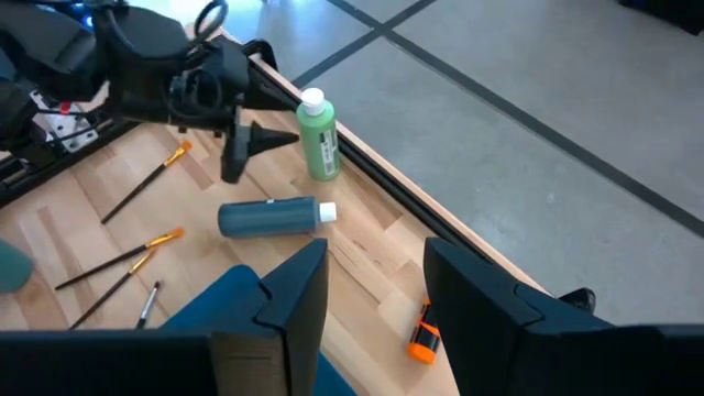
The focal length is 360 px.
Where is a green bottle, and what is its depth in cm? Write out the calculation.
Position in the image: (316, 110)
Opposite edges: (300, 136), (335, 132)
Span in the image = √((335 - 300)² + (136 - 132)²) = 35 px
Real span ≈ 4.7 cm
Depth = focal length × real span / span in the image = 360 × 4.7 / 35 = 48.3 cm
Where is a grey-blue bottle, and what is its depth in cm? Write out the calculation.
Position in the image: (272, 216)
Opposite edges: (218, 221), (335, 212)
Span in the image = √((335 - 218)² + (221 - 212)²) = 117 px
Real span ≈ 16.2 cm
Depth = focal length × real span / span in the image = 360 × 16.2 / 117 = 49.8 cm
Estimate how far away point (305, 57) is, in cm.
198.1
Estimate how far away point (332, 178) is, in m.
0.572
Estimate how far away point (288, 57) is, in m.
1.986
